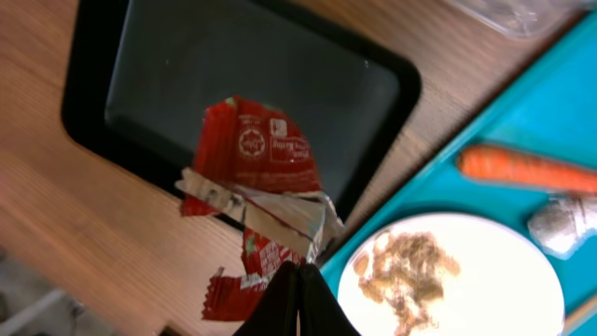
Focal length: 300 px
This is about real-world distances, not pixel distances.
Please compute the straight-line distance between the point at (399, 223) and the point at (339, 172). Roughly 2.7 inches
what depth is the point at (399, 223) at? Roughly 10.4 inches
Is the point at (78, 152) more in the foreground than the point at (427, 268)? No
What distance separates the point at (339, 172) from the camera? Roughly 10.8 inches
